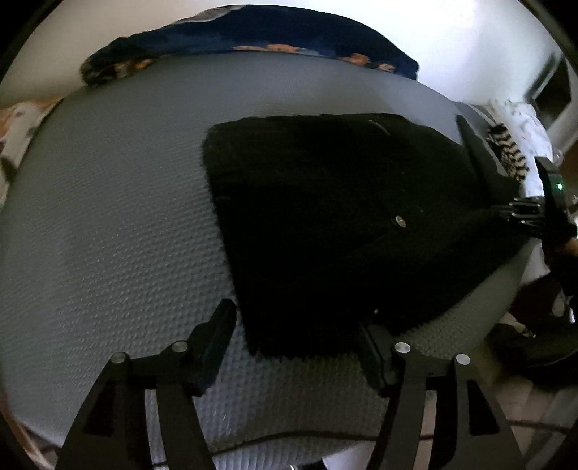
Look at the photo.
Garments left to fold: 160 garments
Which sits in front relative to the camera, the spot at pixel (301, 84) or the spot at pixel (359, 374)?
spot at pixel (359, 374)

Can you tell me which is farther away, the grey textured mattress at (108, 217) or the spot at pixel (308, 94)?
spot at pixel (308, 94)

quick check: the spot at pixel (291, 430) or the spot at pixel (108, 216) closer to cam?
spot at pixel (291, 430)

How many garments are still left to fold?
There are 160 garments left to fold.

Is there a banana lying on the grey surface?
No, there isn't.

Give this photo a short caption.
Black cloth on a grey surface

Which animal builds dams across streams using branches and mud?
The beaver

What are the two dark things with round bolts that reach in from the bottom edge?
Gripper fingers

